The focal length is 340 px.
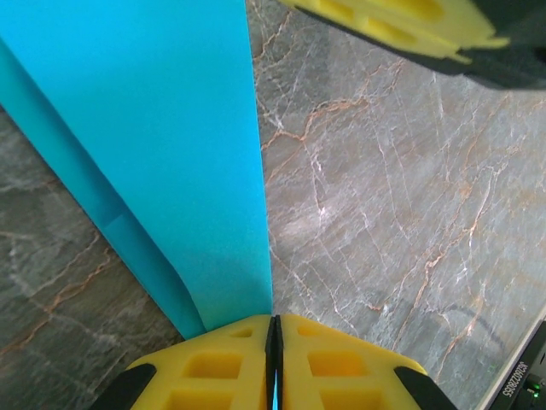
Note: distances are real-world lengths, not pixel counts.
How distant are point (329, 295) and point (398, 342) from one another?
0.060 m

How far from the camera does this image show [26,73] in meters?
0.053

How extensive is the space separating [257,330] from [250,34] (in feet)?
0.227

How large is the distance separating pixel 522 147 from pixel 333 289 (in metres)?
0.187

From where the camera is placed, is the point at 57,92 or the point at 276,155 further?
the point at 276,155

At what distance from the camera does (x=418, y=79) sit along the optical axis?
4.91 inches

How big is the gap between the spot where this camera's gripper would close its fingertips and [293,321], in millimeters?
13

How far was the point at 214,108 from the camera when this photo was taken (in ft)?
0.240

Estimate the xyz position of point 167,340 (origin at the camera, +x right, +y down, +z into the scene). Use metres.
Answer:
(-0.023, 0.031, 0.076)

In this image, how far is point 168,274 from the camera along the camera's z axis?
0.073 meters

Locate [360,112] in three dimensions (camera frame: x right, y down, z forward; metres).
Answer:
(0.029, -0.030, 0.106)

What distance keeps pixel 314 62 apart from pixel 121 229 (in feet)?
0.214

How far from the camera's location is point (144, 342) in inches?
2.85

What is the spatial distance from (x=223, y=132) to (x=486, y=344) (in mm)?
248

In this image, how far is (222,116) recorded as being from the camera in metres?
0.075

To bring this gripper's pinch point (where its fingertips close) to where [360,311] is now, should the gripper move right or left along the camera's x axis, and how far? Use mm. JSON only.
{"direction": "right", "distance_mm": 33}

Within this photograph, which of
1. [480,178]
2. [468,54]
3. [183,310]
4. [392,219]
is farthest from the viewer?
[480,178]

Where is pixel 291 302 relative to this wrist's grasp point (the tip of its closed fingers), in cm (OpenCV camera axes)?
(0.5, -0.6, 0.6)

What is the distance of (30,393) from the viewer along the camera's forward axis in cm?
6.0

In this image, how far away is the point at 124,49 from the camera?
60mm

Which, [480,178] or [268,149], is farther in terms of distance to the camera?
[480,178]

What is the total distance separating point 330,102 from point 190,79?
0.044m

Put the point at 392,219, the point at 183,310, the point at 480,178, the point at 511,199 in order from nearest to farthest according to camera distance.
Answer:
the point at 183,310, the point at 392,219, the point at 480,178, the point at 511,199

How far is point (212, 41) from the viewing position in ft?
0.230

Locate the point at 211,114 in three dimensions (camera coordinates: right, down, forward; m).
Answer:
(-0.013, -0.020, 0.073)

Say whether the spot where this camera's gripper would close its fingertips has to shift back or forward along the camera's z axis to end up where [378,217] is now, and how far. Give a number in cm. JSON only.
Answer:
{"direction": "forward", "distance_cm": 2.8}

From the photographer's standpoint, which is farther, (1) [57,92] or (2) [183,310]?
(2) [183,310]
